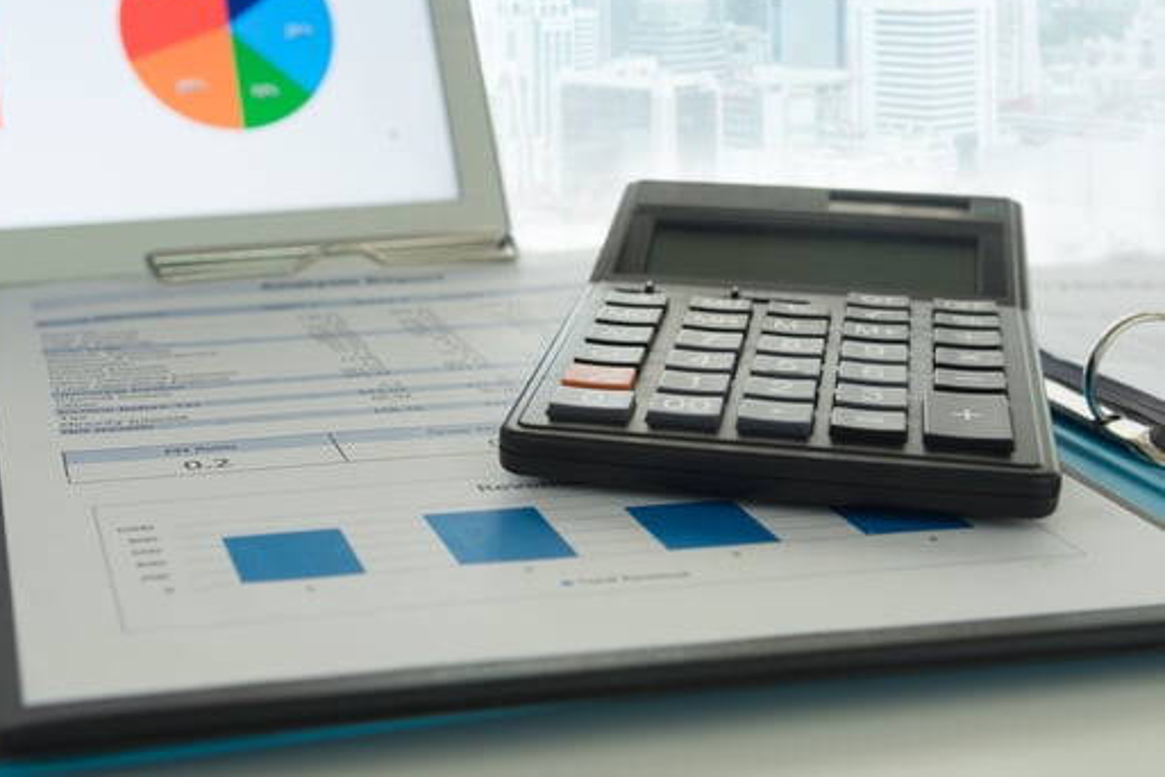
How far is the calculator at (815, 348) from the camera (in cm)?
48.1
